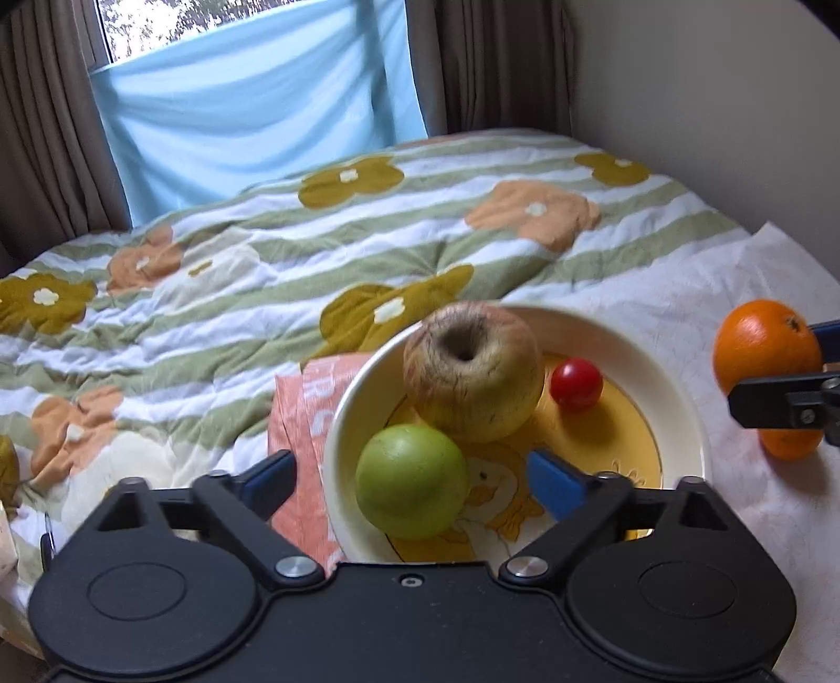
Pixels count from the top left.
> Depth of the cream bowl from the viewer? [centimeters]
17.1
> The green apple near <412, 481> — how wide is it in reality? [centimeters]
4.7
> For the log: distance between the cream bowl near <688, 421> and the wrinkled yellowish apple near <473, 368>? [centimeters]
12.5
> How wide is the wrinkled yellowish apple near <473, 368>, for grasping purposes? [centimeters]
7.0
> Estimate how far from the lens the cherry tomato is. [centimeters]
20.5
> Determine the distance from the green apple near <412, 481> to the cherry tomato near <576, 384>. [centimeters]
11.4
